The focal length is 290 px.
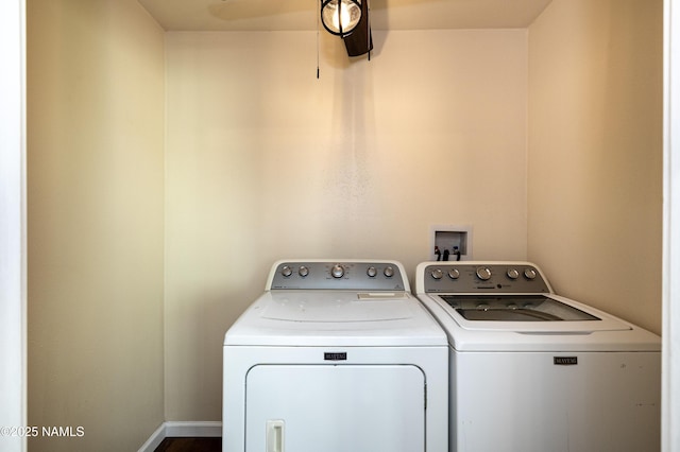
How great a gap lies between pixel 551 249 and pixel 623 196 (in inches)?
19.7

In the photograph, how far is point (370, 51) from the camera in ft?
5.69

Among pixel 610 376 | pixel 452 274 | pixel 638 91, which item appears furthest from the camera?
pixel 452 274

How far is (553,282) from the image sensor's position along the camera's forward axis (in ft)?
5.11

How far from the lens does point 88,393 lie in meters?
1.22

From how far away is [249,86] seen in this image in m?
1.80

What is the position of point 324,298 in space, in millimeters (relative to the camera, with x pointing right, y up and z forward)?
(-72, -338, 1346)

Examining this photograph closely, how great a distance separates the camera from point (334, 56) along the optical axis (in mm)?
1797

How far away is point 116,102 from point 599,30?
2191 mm

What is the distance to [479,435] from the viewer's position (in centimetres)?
87

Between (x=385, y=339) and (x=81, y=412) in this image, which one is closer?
(x=385, y=339)

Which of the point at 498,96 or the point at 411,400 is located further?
the point at 498,96

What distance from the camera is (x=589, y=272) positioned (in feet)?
4.29

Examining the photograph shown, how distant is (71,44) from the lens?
3.77 ft

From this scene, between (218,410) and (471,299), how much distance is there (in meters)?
1.63

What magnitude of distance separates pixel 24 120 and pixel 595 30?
1967 mm

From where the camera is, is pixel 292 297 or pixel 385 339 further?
pixel 292 297

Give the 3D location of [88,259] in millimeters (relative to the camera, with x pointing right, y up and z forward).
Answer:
(-1059, -141, 1220)

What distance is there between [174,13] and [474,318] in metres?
2.20

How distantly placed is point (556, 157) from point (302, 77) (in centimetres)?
150

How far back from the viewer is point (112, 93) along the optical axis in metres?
1.35

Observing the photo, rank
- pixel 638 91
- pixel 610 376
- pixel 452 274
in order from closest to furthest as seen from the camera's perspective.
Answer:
pixel 610 376 < pixel 638 91 < pixel 452 274

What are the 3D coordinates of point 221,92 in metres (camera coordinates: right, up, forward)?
(-0.74, 0.83, 1.80)
